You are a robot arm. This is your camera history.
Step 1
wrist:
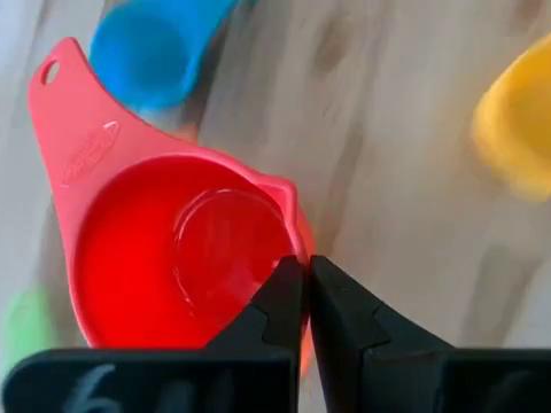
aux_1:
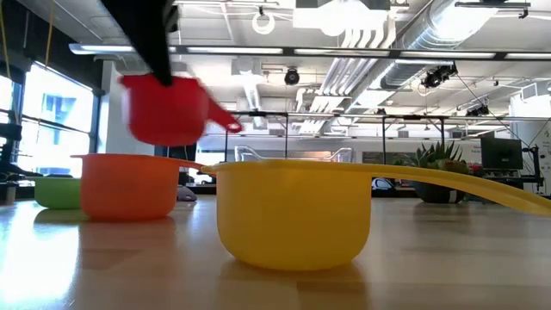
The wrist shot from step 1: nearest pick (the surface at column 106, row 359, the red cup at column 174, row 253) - the surface at column 106, row 359
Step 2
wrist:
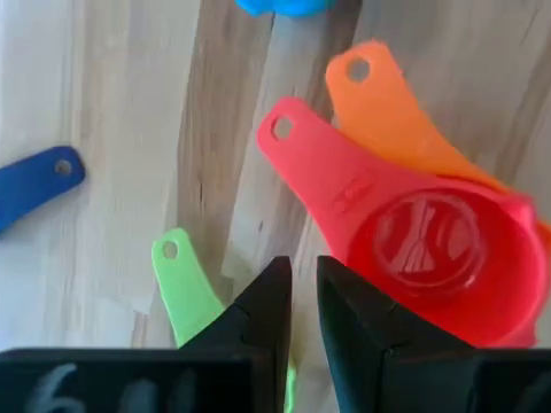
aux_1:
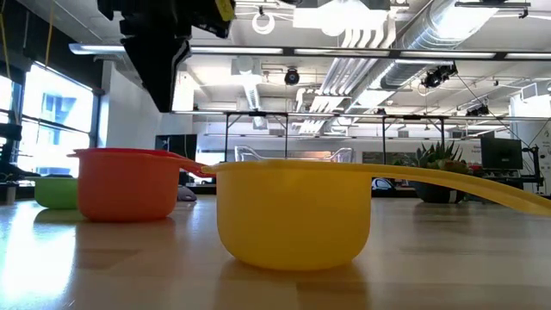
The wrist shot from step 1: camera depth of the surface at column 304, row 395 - 223 millimeters
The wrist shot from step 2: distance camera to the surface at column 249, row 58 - 208 millimeters
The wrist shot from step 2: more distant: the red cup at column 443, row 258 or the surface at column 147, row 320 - the surface at column 147, row 320
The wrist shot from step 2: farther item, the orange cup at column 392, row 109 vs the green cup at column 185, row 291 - the green cup
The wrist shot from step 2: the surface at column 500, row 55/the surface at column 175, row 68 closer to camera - the surface at column 500, row 55
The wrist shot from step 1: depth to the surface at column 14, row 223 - 250 millimeters
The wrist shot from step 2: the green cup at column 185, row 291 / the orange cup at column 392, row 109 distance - 149 millimeters
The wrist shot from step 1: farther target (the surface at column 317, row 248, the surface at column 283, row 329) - the surface at column 317, row 248
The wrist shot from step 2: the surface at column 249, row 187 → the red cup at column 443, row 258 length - 114 millimeters
